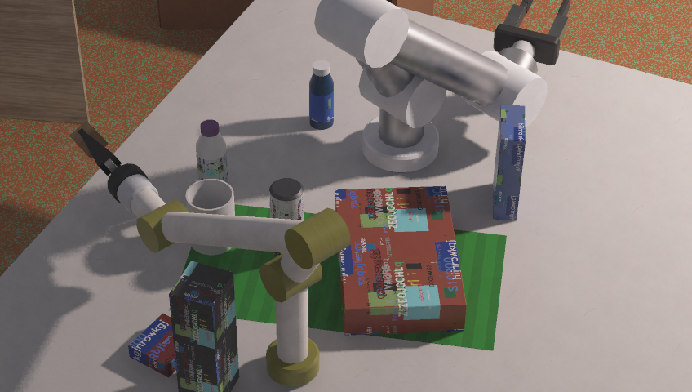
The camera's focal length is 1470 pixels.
Depth of the box located at 508,162 from the viewer in metres?
2.3 m.

Depth of the bottle located at 321,96 from the viewer in metres?
2.6 m.

Depth of the spot at pixel 124,152 from the viewer in metres?
2.6 m.

Depth of the spot at pixel 469,218 from the viewer in metres?
2.4 m.

Depth of the spot at pixel 431,329 from the viewer in metres?
2.2 m.

Depth of the spot at pixel 503,50 from the viewer in metres?
2.5 m.

